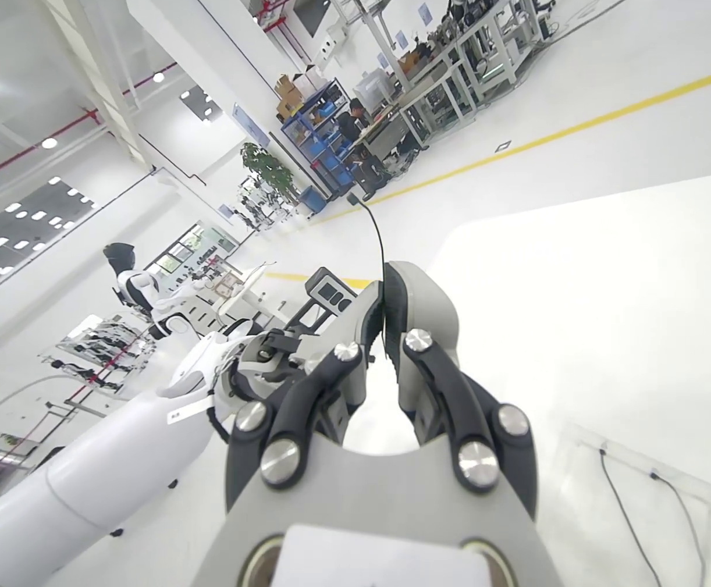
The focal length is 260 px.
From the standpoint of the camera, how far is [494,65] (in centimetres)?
290.7

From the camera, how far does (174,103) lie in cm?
573.7

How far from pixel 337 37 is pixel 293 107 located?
47.86 inches

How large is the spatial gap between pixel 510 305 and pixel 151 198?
7.482 meters

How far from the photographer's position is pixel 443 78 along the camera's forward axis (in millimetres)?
2951

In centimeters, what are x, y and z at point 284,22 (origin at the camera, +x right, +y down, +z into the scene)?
(-143.4, -562.6, 523.5)

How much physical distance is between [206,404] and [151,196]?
738.7 cm

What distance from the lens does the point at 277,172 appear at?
17.113ft

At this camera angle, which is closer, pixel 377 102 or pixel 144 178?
pixel 377 102

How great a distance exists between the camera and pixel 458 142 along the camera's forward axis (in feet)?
9.887

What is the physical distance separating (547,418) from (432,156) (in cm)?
375.6

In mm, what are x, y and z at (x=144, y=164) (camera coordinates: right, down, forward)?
(-4518, -2828, 5985)

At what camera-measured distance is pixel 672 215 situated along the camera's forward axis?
30.5cm

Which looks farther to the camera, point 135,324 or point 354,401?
point 135,324

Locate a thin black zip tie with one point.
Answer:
[380,241]

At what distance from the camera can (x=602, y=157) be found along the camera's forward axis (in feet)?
4.337

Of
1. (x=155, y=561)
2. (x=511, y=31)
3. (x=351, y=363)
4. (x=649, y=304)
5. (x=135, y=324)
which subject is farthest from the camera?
(x=135, y=324)

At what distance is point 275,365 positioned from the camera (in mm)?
214

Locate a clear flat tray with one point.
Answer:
(693, 487)
